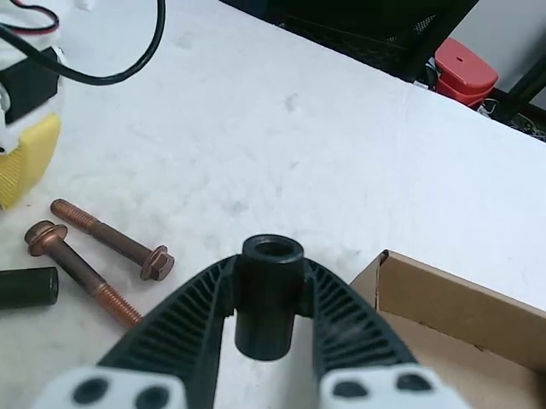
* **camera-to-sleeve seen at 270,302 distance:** 12 cm
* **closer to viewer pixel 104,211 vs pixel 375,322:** pixel 375,322
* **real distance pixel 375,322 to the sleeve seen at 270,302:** 4 cm
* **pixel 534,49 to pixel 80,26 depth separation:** 147 cm
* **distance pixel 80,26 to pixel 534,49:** 209 cm
